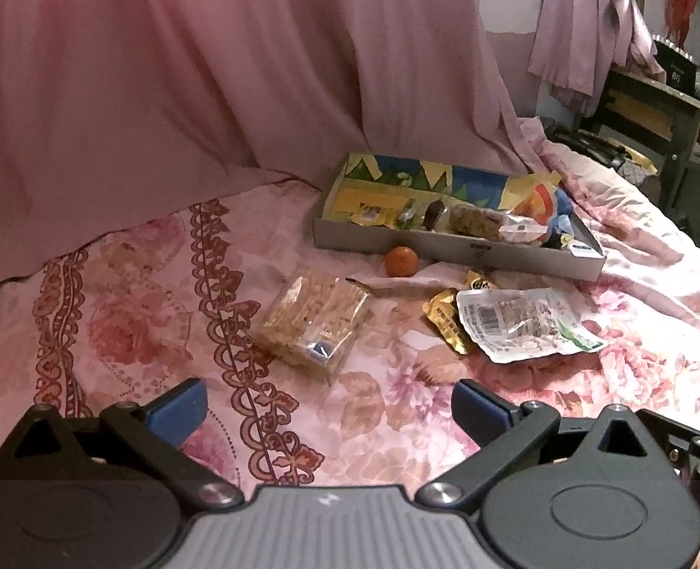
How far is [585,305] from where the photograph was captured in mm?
386

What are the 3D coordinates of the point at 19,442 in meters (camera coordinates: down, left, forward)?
(0.037, 0.078, 0.059)

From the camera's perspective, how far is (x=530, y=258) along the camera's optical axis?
39.6 centimetres

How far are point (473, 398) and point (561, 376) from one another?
10.03 inches

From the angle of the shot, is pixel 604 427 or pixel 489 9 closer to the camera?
pixel 604 427

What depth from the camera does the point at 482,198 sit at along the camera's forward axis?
566mm

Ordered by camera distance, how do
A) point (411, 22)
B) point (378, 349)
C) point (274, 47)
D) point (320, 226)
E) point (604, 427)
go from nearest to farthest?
point (604, 427), point (378, 349), point (320, 226), point (274, 47), point (411, 22)

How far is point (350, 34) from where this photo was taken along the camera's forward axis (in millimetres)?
494

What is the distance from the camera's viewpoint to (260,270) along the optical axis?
358 mm

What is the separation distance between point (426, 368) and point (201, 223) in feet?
0.998

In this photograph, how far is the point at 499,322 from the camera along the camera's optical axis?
1.139ft

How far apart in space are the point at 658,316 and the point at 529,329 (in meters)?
0.242

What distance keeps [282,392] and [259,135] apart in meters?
0.414

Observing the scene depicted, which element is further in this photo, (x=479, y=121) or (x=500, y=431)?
(x=479, y=121)

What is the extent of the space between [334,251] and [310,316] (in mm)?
126

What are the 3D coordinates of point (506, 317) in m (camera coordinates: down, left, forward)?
(0.031, -0.152, 0.350)

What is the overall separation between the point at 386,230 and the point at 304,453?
242mm

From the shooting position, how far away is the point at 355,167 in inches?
23.67

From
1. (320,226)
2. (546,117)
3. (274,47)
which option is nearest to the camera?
(320,226)

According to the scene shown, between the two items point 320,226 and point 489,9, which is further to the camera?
point 489,9

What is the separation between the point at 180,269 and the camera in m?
0.367

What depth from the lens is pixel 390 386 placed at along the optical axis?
291 mm

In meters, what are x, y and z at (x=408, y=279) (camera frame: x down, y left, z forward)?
(-0.005, -0.058, 0.374)
